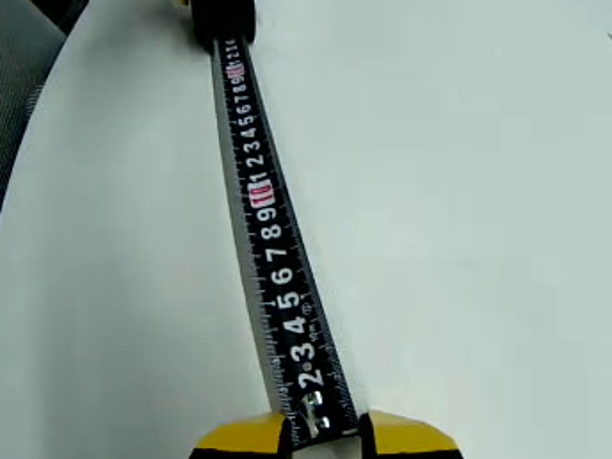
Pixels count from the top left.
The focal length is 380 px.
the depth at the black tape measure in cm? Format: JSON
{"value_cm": 13.6}
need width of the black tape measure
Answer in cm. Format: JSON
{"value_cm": 2.6}
